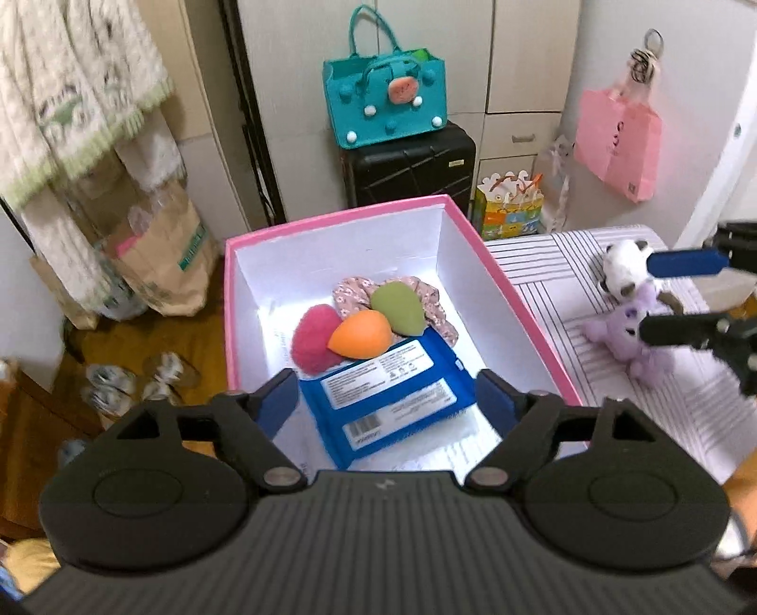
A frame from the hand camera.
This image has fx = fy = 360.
The blue packet @ x=369, y=404 and the purple plush toy @ x=616, y=329: distance (cm)? A rough figure will do. Number only.
=> 27
the depth at the purple plush toy (cm)? A rough figure will do. Number only.
=> 32
how wide would u say the orange sponge @ x=364, y=336 is
(in cm) A rough figure will do. Number only.
=> 5
Distance of the orange sponge @ x=364, y=336 from the lens (cm)? A rough figure will do. Number only.
=> 28
